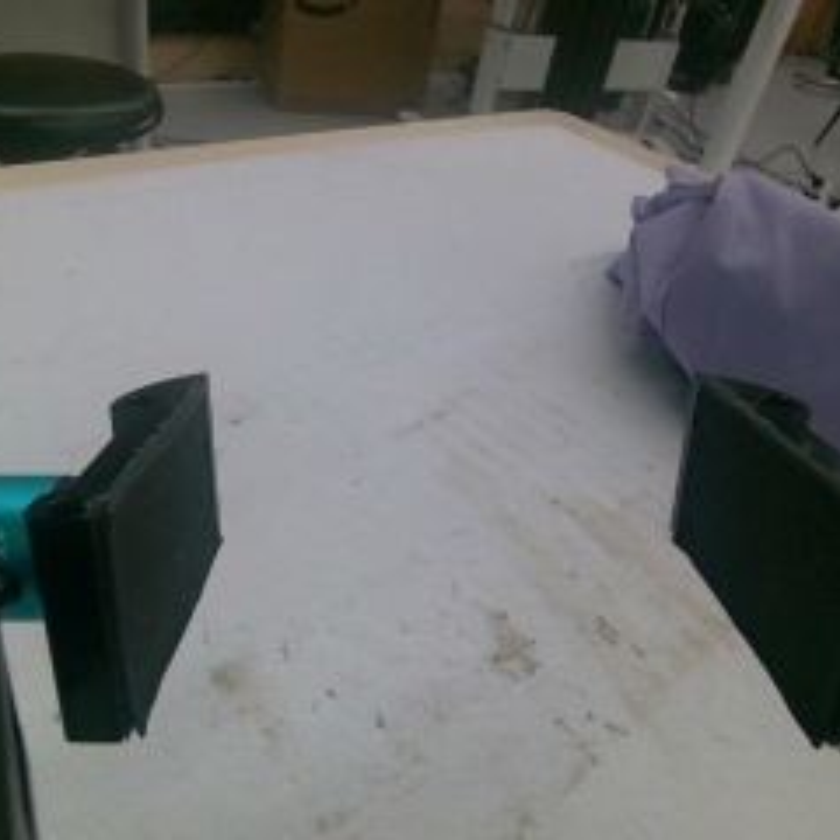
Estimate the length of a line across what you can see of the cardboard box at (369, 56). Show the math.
True size ~ 54.4 cm
Edges: (264, 56), (428, 56)
Size in the image = 428 - 264 = 164 px
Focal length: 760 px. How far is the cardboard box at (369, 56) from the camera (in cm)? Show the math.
Distance from the camera = focal length * true size / size in the image = 760 * 54.4 / 164 = 252.1 cm
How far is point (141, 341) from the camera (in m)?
0.29
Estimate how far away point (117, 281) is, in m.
0.32
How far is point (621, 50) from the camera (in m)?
2.30
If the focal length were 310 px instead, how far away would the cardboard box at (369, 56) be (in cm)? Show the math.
Distance from the camera = focal length * true size / size in the image = 310 * 54.4 / 164 = 102.8 cm
